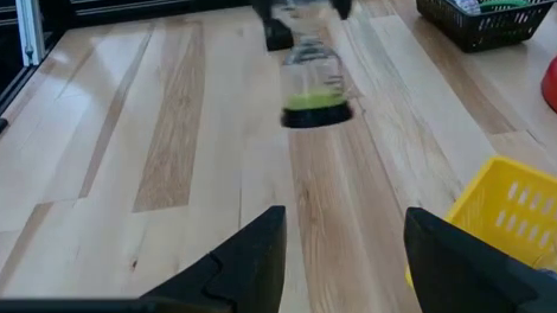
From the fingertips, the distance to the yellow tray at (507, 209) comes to 18.8 cm.
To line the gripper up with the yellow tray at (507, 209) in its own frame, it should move 11.9 cm right and 6.5 cm down.
